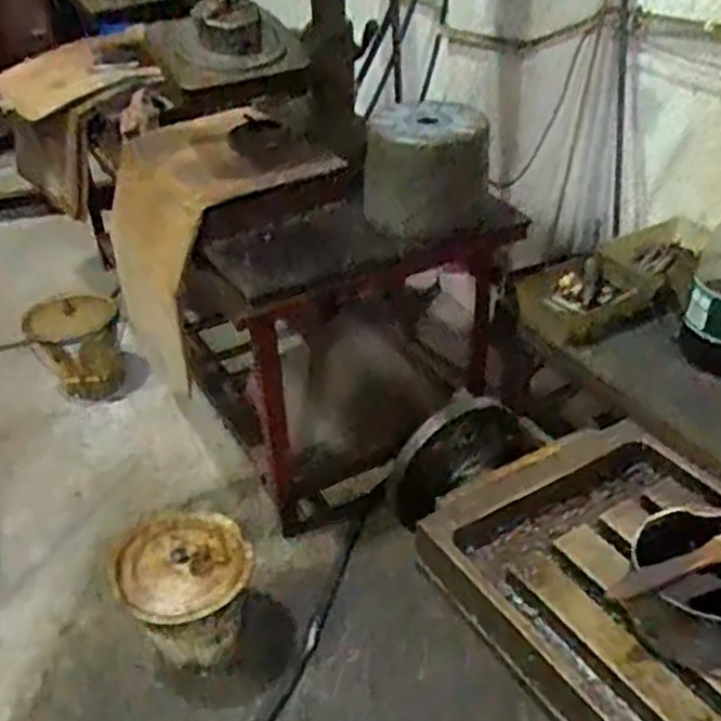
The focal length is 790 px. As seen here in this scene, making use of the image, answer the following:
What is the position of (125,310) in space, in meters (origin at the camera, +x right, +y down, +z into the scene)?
(-0.708, -0.147, 2.356)

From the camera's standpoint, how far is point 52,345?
2.192 m

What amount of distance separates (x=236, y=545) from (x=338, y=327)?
108.5cm

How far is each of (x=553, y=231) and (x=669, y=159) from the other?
348mm

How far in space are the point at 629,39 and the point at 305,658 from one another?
1.615m

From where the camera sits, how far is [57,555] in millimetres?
1767

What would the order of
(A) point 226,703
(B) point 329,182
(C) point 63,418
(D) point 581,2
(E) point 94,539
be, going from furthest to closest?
(C) point 63,418 → (D) point 581,2 → (E) point 94,539 → (B) point 329,182 → (A) point 226,703

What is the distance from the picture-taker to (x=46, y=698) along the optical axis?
57.36 inches

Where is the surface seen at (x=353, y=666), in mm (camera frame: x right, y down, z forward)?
(-14, 591, 1476)

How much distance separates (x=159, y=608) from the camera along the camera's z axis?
1.327 metres

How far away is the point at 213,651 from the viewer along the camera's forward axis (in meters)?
1.491

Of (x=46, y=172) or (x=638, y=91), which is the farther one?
(x=46, y=172)

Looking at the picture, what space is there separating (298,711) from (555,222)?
1485mm

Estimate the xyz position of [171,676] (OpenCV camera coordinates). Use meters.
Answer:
(-0.371, 0.620, 1.487)

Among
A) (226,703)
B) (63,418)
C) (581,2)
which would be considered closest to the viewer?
(226,703)

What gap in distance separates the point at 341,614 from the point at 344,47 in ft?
3.966

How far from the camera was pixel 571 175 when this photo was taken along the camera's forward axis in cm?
219.4

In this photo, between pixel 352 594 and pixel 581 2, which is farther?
pixel 581 2

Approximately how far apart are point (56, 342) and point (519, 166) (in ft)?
4.508

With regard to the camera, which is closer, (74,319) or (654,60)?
(654,60)

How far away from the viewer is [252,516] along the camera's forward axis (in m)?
1.835

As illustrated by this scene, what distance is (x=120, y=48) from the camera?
211.3 centimetres

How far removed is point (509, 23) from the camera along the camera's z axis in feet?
6.674
